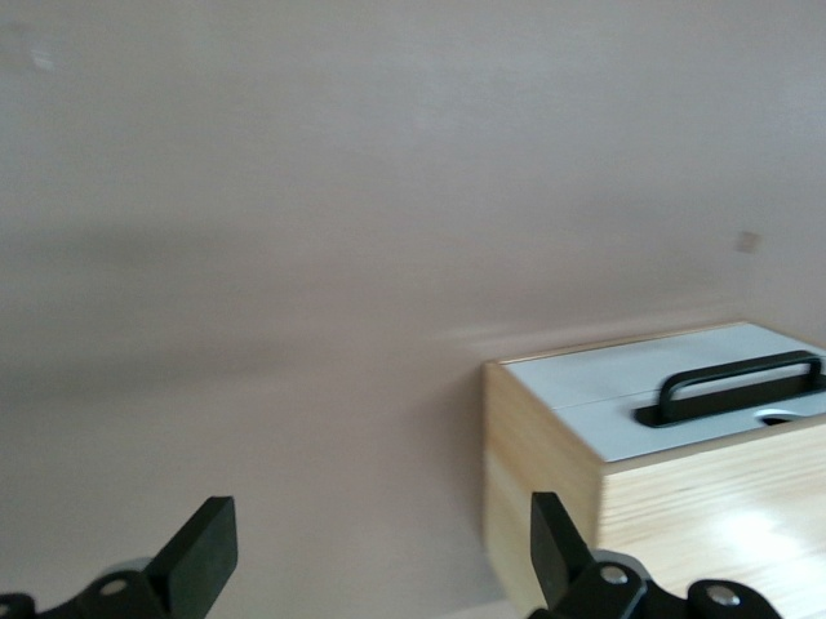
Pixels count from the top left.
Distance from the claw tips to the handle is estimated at 30.4 cm.
